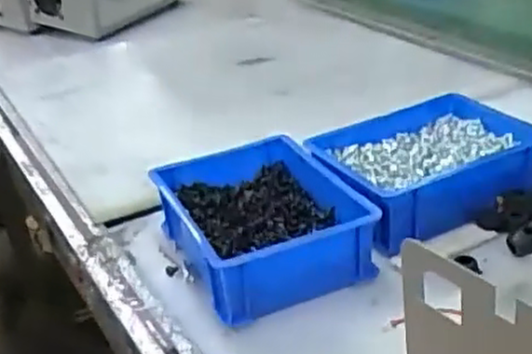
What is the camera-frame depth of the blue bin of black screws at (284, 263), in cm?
66.0
